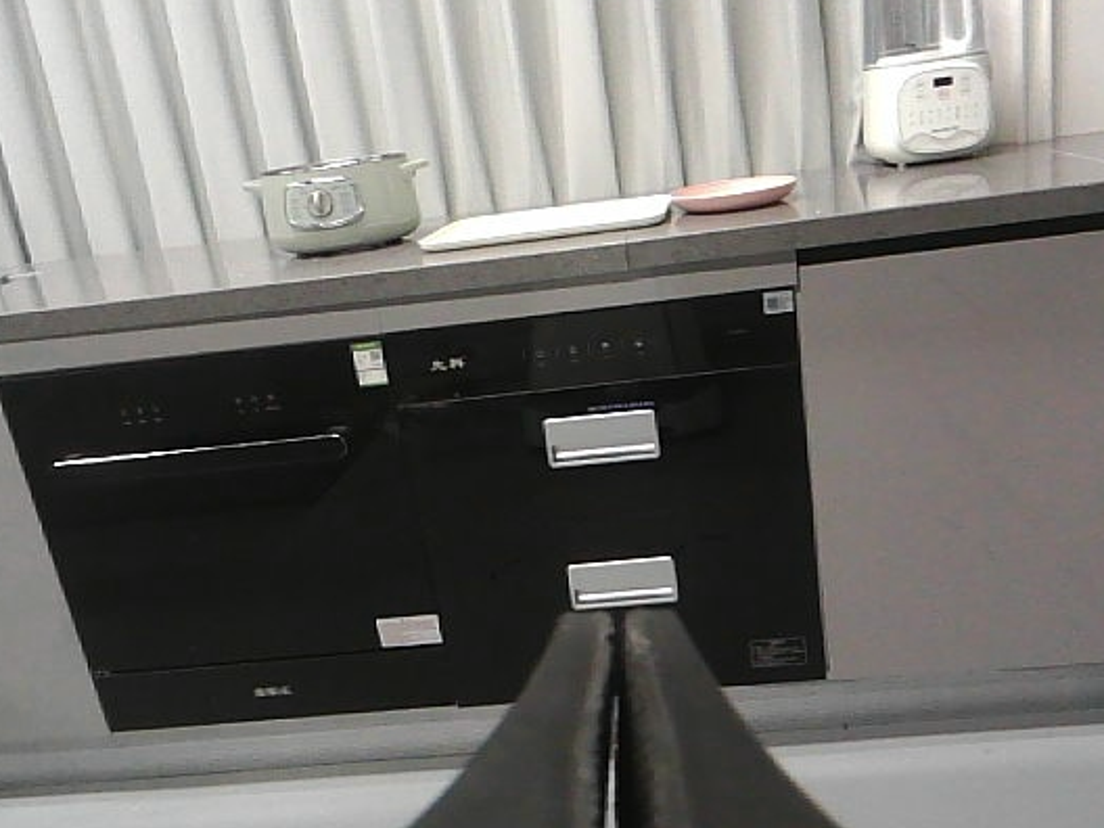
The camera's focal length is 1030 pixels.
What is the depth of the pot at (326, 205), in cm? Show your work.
Physical size ~ 23.8 cm
Opposite edges: (264, 214), (415, 194)
Size in the image = sqrt((415 - 264)**2 + (214 - 194)**2) = 152 px
Depth = focal length * physical size / size in the image = 1030 * 23.8 / 152 = 161.3 cm
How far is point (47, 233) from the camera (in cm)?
214.4
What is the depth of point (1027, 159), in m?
1.623
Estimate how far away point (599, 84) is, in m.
1.932
